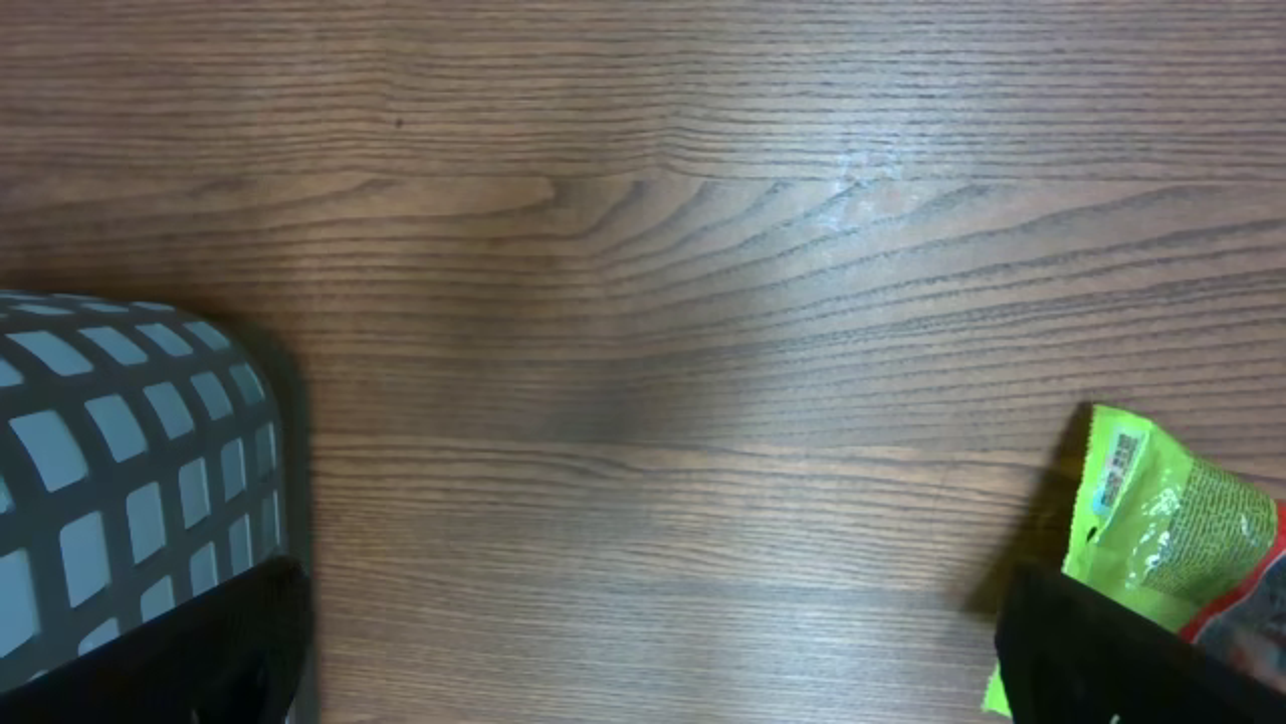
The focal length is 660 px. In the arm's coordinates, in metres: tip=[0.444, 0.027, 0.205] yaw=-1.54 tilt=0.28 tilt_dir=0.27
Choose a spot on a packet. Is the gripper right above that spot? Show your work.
Packet: pixel (1176, 546)
Going straight down, the gripper lands at: (674, 354)
Gap right in the picture ≈ 0.214 m
Gap up in the picture ≈ -0.073 m
Picture right, in the arm's axes = (cos(yaw), sin(yaw)) = (cos(-1.54), sin(-1.54)) = (0.031, -1.000)
Picture up, in the arm's axes = (-sin(yaw), cos(yaw)) = (1.000, 0.031)
Move = gap right × picture right + gap up × picture up = 0.214 × (0.031, -1.000) + (-0.073) × (1.000, 0.031) = (-0.066, -0.216) m
Goal = tip + move = (0.444, 0.027) + (-0.066, -0.216) = (0.378, -0.189) m
Length of the move = √((-0.066)² + (-0.216)²) = 0.226 m
Lined up (within 0.02 m)? 0.226 ≥ 0.02, so no
